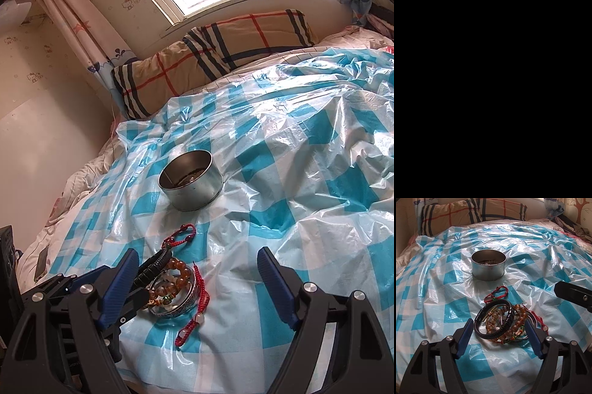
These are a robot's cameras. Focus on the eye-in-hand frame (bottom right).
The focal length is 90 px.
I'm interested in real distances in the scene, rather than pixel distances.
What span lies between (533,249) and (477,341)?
34.3 centimetres

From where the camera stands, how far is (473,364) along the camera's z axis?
9.4 cm

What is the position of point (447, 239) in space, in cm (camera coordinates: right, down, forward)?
(-33.6, -40.1, 51.4)

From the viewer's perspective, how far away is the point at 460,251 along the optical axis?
0.328 m

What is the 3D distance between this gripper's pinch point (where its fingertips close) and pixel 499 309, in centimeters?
3.6

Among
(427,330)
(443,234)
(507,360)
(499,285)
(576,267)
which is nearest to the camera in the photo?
(507,360)

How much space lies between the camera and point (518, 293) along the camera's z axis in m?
0.206

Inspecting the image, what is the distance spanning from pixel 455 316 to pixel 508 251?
27.3 centimetres

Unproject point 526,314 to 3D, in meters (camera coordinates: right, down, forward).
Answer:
(0.058, 0.034, 0.155)

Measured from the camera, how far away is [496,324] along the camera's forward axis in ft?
0.515

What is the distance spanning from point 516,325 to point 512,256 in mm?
240

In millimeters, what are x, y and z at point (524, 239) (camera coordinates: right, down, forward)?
(155, -291, 397)

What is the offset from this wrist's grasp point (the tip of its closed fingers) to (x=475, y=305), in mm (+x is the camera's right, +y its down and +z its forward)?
(-43, -15, 60)

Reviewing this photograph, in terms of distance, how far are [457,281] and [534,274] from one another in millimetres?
216

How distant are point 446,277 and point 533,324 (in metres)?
0.248

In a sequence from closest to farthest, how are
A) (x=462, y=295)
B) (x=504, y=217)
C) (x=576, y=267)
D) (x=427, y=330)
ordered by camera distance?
(x=427, y=330) < (x=462, y=295) < (x=576, y=267) < (x=504, y=217)

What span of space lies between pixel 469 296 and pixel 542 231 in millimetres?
756

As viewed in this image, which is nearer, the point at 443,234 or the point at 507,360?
the point at 507,360

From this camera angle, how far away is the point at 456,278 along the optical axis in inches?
9.40

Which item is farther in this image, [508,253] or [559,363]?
[508,253]

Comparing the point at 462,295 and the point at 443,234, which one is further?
the point at 443,234

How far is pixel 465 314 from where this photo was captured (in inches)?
7.05

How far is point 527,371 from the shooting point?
8.5cm

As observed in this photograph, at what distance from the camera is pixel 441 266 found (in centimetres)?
27.8

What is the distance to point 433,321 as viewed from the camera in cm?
14.0

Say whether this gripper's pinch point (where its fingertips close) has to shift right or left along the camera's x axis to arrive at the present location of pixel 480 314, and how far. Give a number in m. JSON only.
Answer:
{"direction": "left", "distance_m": 0.031}

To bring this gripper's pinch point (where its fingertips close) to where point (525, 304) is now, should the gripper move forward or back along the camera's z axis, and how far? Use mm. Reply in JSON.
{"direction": "forward", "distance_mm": 55}
